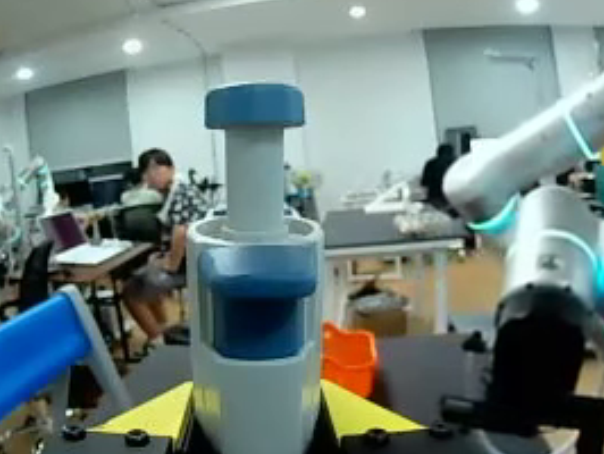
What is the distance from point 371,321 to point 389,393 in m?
1.87

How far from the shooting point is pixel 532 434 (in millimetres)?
310

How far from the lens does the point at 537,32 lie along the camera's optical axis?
16.710ft

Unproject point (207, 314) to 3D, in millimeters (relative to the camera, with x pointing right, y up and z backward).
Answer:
(-15, -14, -77)

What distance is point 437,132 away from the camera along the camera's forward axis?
534.5cm

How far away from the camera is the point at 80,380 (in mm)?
2442

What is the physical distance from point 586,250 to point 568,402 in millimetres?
165

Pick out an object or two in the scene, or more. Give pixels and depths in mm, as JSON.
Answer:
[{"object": "pipette", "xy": [253, 391], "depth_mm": 76}]

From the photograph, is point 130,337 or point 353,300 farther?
point 130,337

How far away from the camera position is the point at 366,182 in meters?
5.42

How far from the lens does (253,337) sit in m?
0.07

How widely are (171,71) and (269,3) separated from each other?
1987 millimetres

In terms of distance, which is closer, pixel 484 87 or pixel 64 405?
pixel 64 405

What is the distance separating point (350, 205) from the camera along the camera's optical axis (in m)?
3.88

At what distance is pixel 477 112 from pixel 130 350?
177.09 inches

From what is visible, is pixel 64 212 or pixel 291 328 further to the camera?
pixel 64 212

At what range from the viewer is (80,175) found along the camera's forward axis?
5.55 meters

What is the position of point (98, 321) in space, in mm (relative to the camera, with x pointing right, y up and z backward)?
(-1276, -612, -2832)
